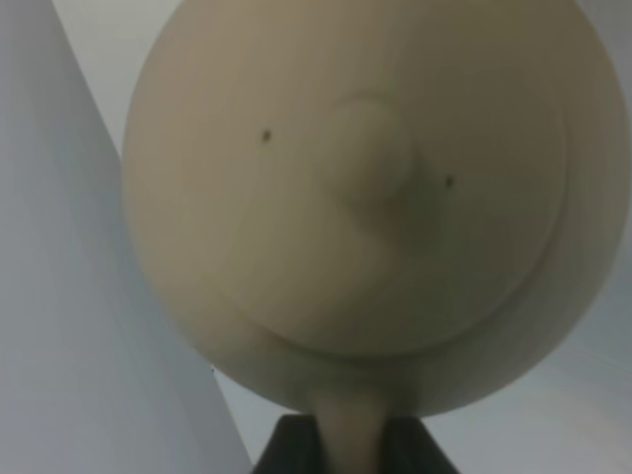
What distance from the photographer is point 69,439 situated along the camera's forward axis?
343 mm

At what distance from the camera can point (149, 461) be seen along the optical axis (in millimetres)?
349

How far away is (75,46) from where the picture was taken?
0.325 metres

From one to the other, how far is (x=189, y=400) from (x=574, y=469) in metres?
0.182

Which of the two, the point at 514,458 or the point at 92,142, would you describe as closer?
the point at 514,458

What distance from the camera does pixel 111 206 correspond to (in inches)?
13.46

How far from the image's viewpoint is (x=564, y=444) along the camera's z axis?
23.3 centimetres

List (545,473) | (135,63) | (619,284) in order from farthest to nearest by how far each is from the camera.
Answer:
(135,63)
(545,473)
(619,284)

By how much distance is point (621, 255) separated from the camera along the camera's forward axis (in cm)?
19.5

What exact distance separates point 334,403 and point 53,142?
0.275 metres

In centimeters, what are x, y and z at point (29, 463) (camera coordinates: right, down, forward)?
(-13.0, 10.3, 33.9)

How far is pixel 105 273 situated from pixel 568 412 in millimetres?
214

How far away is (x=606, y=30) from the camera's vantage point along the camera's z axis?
17.5 centimetres

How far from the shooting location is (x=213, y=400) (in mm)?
345

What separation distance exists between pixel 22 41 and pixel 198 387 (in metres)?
0.175

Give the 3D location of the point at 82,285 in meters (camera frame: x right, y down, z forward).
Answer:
(-0.108, 0.023, 0.343)

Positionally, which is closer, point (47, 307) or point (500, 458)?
point (500, 458)

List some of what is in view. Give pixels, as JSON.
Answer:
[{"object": "brown teapot", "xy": [247, 276]}, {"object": "smooth rounded knob", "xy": [372, 161]}]
